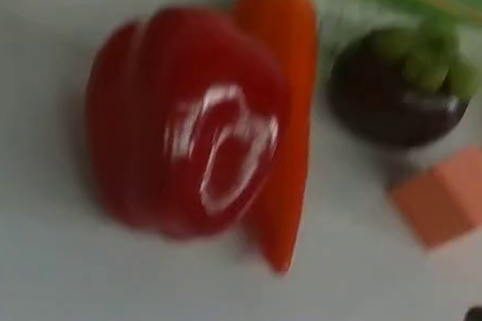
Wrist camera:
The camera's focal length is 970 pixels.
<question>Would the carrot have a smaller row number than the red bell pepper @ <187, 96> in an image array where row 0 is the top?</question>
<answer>Yes.</answer>
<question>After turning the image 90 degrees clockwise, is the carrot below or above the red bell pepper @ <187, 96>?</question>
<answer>Below.</answer>
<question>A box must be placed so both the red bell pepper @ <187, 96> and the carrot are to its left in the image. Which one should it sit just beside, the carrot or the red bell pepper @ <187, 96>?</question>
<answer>The carrot.</answer>
